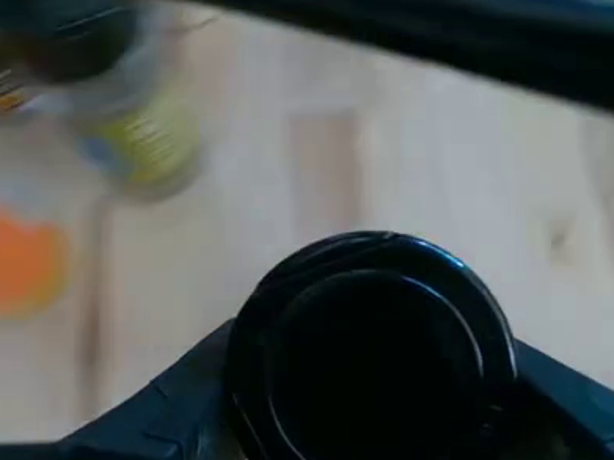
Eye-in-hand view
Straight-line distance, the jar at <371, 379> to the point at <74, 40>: 11 centimetres.
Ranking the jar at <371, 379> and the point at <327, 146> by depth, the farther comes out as the point at <327, 146>.
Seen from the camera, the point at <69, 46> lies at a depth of 12 centimetres.
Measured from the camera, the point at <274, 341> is 8 centimetres away.
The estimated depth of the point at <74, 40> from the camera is 12 centimetres.
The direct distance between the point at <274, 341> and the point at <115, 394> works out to 14 centimetres.
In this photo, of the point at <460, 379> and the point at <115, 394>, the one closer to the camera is the point at <460, 379>.
